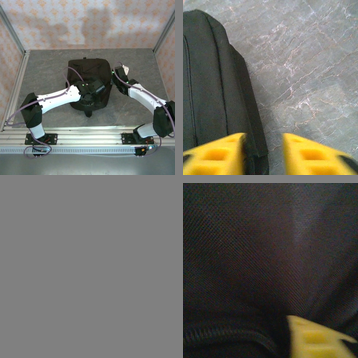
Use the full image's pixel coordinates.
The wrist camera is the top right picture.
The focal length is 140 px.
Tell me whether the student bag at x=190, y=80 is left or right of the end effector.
left
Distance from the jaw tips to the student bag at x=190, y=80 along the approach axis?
7.0 cm
